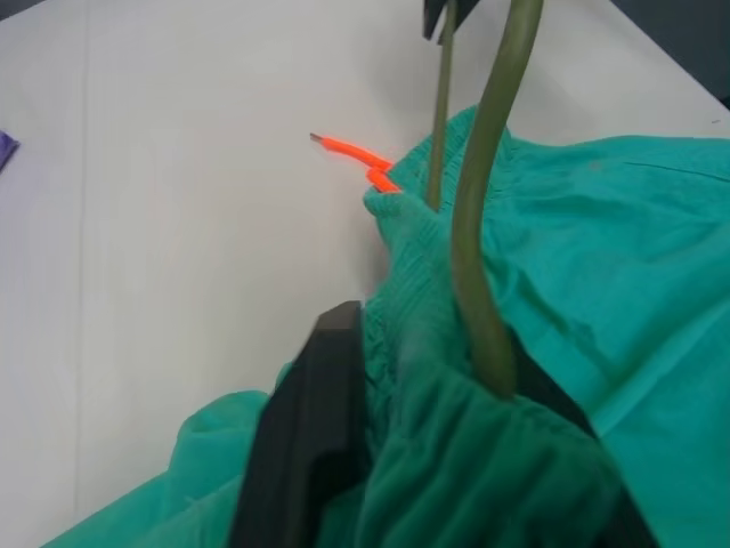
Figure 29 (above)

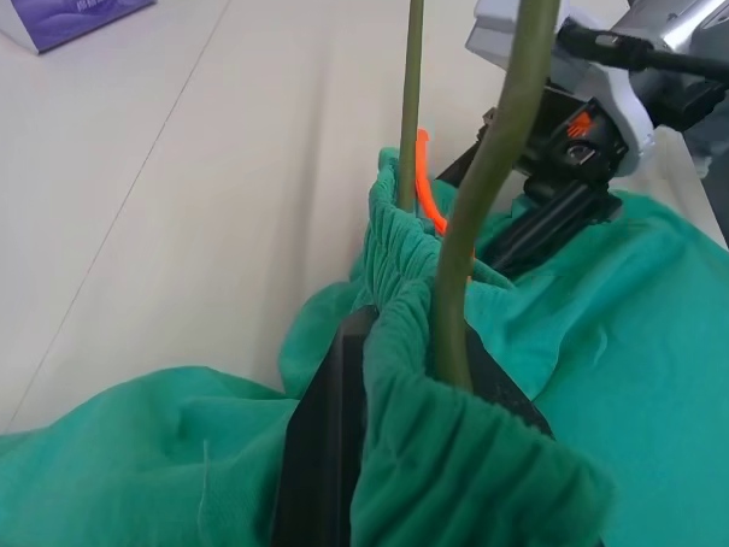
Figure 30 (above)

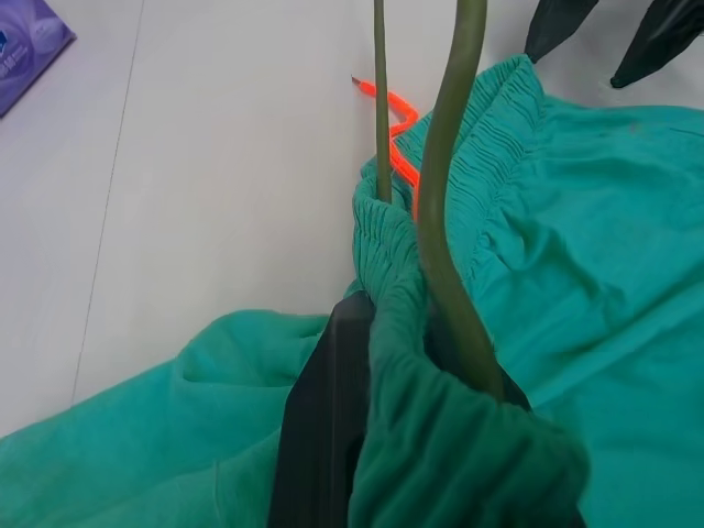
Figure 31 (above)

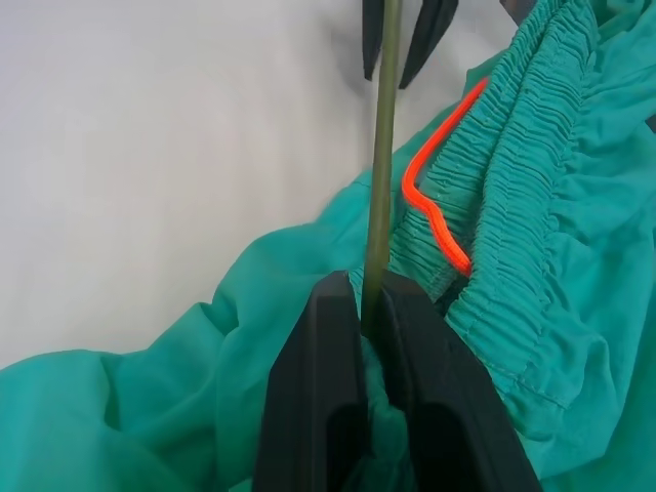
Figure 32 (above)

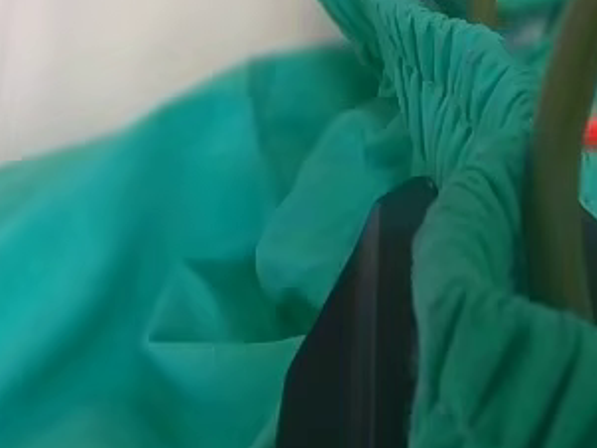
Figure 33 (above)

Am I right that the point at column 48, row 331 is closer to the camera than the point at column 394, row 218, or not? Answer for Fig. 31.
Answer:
no
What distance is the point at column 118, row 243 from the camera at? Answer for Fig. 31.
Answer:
The picture puts the point at column 118, row 243 at a depth of 25.4 cm.
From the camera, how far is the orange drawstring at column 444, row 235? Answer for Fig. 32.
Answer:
The orange drawstring at column 444, row 235 is at a depth of 10.6 cm.
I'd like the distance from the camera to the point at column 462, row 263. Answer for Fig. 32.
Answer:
From where the picture was taken, the point at column 462, row 263 is about 10.3 cm away.
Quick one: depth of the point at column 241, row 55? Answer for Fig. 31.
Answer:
Relative to the camera, the point at column 241, row 55 sits at a depth of 30.9 cm.
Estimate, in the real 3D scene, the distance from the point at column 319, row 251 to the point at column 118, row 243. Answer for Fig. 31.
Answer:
Straight-line distance, the point at column 319, row 251 to the point at column 118, row 243: 12.7 cm.
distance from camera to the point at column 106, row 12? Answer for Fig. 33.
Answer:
Judging by eye, the point at column 106, row 12 is 22.6 cm from the camera.
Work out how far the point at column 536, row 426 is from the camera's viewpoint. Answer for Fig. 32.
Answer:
Relative to the camera, the point at column 536, row 426 sits at a depth of 8.7 cm.
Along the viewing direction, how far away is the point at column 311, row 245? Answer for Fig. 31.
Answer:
The depth of the point at column 311, row 245 is 22.2 cm.
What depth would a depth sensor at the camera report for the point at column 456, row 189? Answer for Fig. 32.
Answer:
Measured from the camera, the point at column 456, row 189 is 12.5 cm away.
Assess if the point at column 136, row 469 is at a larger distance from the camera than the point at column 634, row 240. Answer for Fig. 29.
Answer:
yes
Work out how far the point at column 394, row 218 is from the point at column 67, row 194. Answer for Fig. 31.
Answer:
A string stretched from the point at column 394, row 218 to the point at column 67, row 194 would measure 28.2 cm.
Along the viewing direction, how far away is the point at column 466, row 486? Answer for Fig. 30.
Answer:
Seen from the camera, the point at column 466, row 486 lies at a depth of 6.1 cm.
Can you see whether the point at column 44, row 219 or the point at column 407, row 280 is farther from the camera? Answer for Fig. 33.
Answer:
As for the point at column 44, row 219 and the point at column 407, row 280, the farther away is the point at column 44, row 219.
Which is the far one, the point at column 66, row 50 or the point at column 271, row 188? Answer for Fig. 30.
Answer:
Between the point at column 66, row 50 and the point at column 271, row 188, the more distant from the lens is the point at column 66, row 50.
